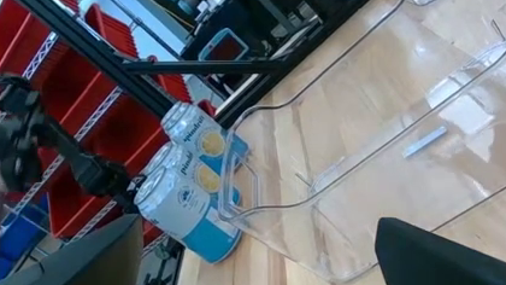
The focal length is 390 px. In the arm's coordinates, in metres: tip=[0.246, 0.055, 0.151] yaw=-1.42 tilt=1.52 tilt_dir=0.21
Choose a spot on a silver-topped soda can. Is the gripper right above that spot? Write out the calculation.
Silver-topped soda can: at (172, 202)
Spot straight below the gripper: below the image
Error right in the image: about -0.164 m
Error up in the image: about 0.275 m
Image right, in the arm's axes = (cos(yaw), sin(yaw)) = (cos(-1.42), sin(-1.42)) = (0.150, -0.989)
Image up, in the arm's axes = (-sin(yaw), cos(yaw)) = (0.989, 0.150)
Move = error right * image right + error up * image up = -0.164 * (0.150, -0.989) + 0.275 * (0.989, 0.150) = (0.247, 0.203) m
Target = tip + move = (0.246, 0.055) + (0.247, 0.203) = (0.493, 0.258) m
Length of the move = sqrt(0.247^2 + 0.203^2) = 0.320 m
Lined up (within 0.02 m)? 0.320 >= 0.02, so no
